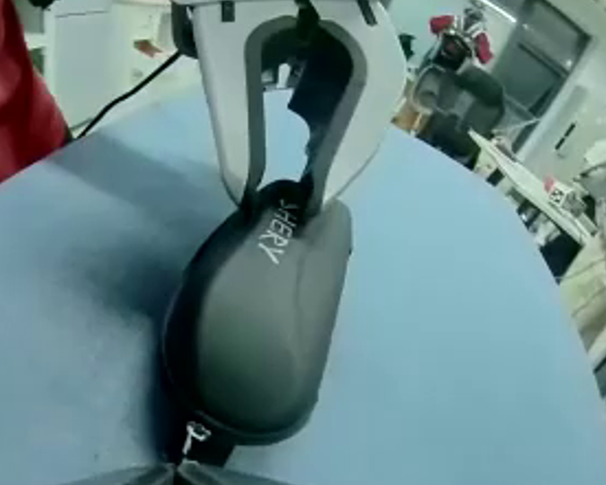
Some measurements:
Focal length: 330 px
**Question:** Which is nearer to us in this shot, the spot at (422, 396) or the spot at (216, 36)?
**Answer:** spot at (216, 36)

**Question:** Where along the depth axis is the spot at (446, 229), counting from the camera, in centimetres? Number only.
**Answer:** 43.5

**Question:** What depth would a depth sensor at the camera report for the spot at (453, 407), in centimetres? Number only.
**Answer:** 22.0

**Question:** What's the camera depth reading for the spot at (225, 40), in centimetres? Number only.
**Answer:** 15.0

**Question:** Quick one: depth of the spot at (356, 264), in centimetres? Number only.
**Answer:** 28.7

